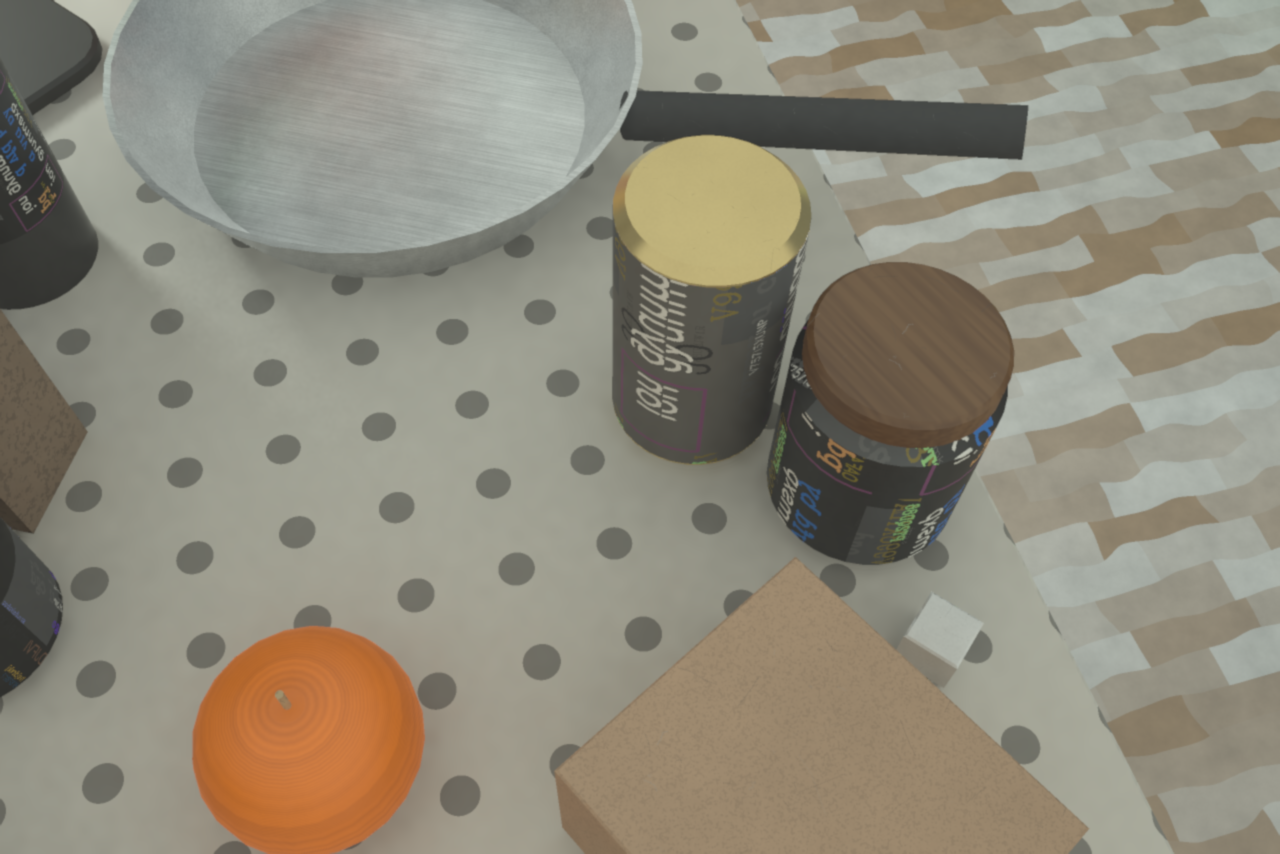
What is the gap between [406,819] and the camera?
0.405 meters

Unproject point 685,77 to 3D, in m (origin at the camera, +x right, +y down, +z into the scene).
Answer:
(0.023, -0.175, 0.598)

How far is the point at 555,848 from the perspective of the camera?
401 mm

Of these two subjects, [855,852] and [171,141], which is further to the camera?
[171,141]

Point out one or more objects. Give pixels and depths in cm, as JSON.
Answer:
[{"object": "block", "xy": [939, 639], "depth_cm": 42.1}, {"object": "jar", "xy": [887, 410], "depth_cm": 37.6}]

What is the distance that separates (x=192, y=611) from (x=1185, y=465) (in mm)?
1236

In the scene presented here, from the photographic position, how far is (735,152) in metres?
0.404

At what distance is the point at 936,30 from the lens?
1.773m

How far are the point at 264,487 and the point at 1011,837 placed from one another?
301mm

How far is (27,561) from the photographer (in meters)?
0.412

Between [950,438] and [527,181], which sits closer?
[950,438]

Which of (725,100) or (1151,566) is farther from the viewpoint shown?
(1151,566)

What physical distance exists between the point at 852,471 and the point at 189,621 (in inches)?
9.75

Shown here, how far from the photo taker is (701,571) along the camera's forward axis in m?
0.456

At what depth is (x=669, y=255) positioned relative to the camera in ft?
1.246

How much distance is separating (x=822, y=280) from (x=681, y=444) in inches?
4.68

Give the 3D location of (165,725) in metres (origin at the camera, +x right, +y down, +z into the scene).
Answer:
(-0.167, 0.105, 0.420)

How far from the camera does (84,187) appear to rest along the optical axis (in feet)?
1.810
